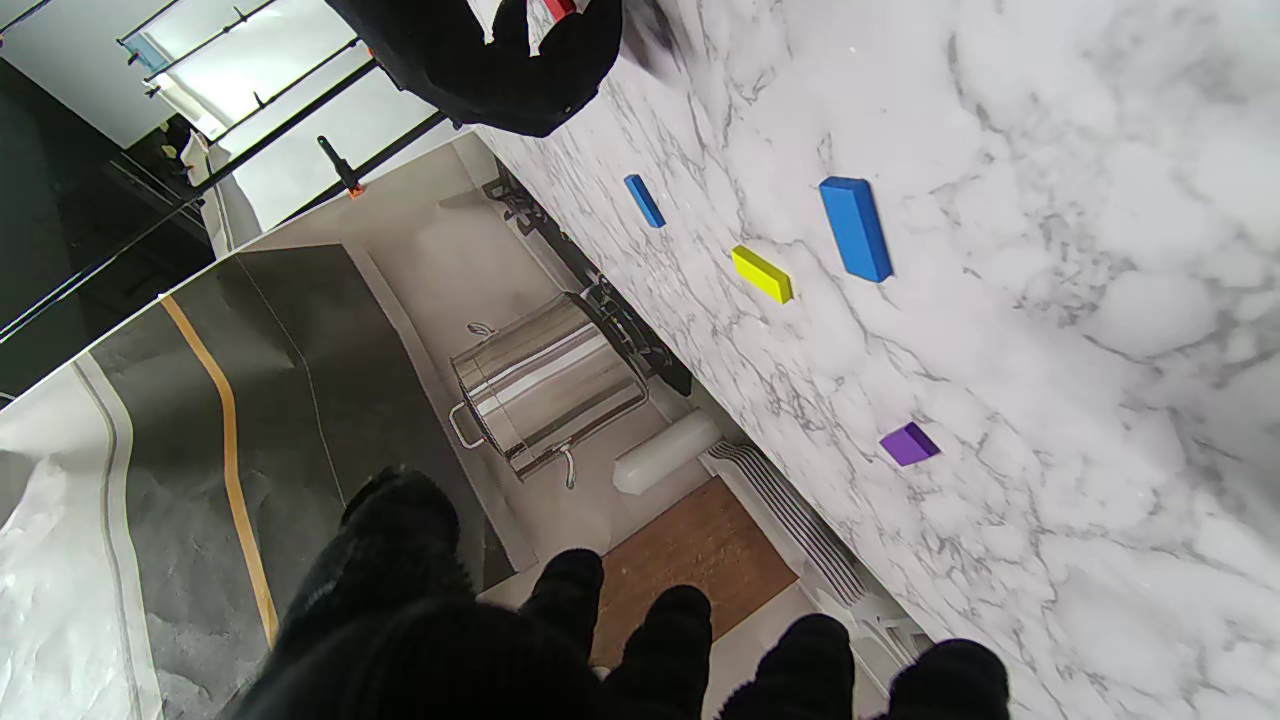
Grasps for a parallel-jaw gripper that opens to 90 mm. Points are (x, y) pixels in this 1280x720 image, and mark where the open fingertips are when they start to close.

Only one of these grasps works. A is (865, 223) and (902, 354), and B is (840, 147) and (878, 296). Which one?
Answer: B

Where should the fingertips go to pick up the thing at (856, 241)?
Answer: [[822, 220], [901, 237]]

